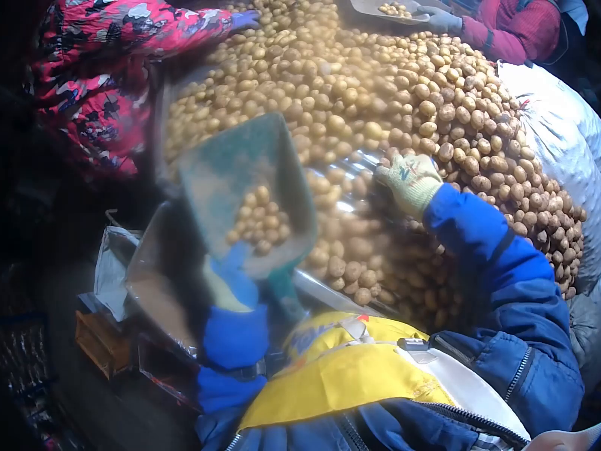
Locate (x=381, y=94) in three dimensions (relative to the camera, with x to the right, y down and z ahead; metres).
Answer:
(0.160, -0.267, 0.394)

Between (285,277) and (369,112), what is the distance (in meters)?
0.361

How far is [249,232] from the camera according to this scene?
393 millimetres

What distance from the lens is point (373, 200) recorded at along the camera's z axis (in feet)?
1.445

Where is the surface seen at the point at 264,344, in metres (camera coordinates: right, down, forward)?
(-0.059, 0.183, 0.322)

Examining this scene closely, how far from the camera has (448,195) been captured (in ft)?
0.937

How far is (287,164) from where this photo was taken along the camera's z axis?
1.176 feet

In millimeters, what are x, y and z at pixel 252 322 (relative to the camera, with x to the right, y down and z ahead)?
(-72, 141, 311)

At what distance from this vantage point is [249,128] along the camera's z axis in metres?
0.338

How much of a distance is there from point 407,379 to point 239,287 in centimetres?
25.1

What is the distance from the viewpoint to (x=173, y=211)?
463 mm

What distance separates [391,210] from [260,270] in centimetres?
27.6

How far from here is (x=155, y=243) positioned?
0.474 meters

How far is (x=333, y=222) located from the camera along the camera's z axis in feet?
1.417

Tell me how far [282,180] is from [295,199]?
0.040 m

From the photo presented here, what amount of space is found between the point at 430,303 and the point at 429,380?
1.019 ft

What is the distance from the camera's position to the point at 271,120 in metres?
0.336
